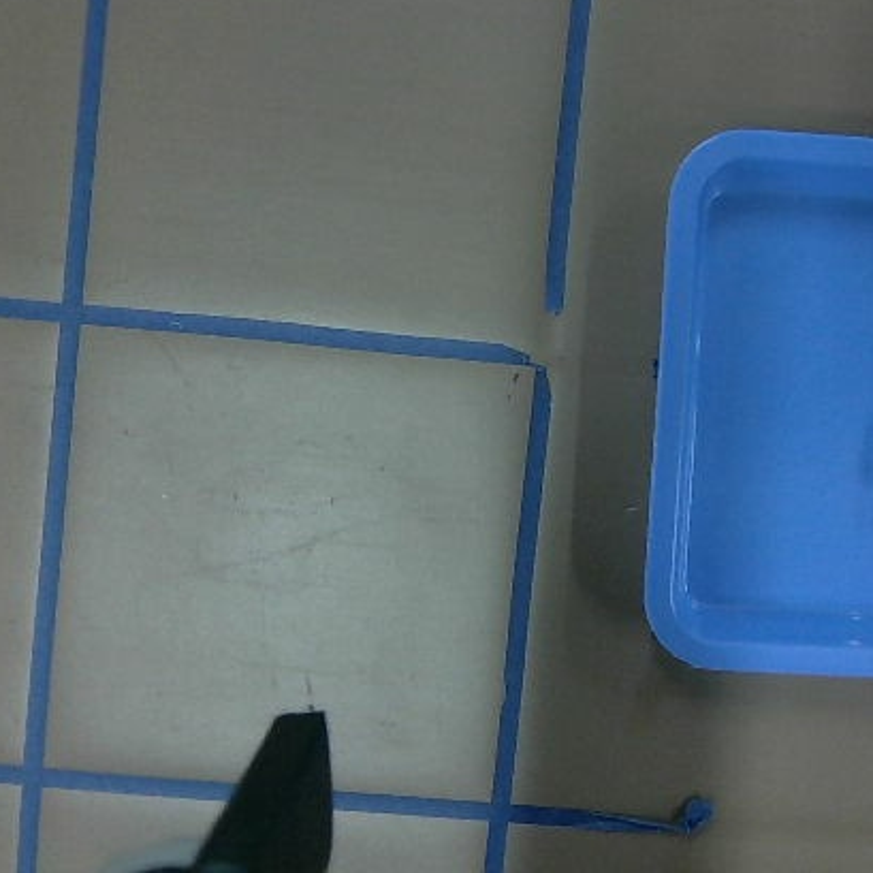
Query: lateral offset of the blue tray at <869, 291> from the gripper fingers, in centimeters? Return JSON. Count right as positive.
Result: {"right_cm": 15}
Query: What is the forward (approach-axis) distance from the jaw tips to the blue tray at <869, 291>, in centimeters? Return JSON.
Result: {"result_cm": 36}
